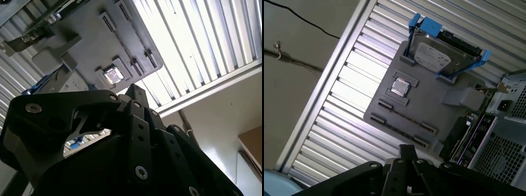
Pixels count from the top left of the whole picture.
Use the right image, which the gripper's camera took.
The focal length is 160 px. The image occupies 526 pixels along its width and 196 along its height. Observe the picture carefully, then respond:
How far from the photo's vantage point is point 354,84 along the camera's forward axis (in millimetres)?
378

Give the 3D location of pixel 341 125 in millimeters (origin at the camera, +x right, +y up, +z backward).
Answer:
(-127, -60, -380)

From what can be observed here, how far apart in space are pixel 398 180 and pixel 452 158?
250 millimetres

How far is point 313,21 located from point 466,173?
1.344 m

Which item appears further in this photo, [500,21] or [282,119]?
[282,119]

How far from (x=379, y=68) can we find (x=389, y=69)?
0.087 ft

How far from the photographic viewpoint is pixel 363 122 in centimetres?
37.9

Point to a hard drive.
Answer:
[435, 57]

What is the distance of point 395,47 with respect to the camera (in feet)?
1.233

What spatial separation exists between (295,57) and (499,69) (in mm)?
1252

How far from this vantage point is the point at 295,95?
113.9 centimetres

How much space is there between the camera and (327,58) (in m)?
1.131

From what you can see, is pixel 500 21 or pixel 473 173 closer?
pixel 473 173

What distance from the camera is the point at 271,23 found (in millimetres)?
1141

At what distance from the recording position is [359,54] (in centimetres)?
37.9

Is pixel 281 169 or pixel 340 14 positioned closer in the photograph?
pixel 281 169

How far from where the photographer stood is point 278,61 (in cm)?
116.4

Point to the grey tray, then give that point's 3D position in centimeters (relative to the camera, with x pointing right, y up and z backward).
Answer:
(428,108), at (7.5, -1.9, -36.8)

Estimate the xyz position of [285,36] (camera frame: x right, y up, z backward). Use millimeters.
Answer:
(-789, 453, -1148)
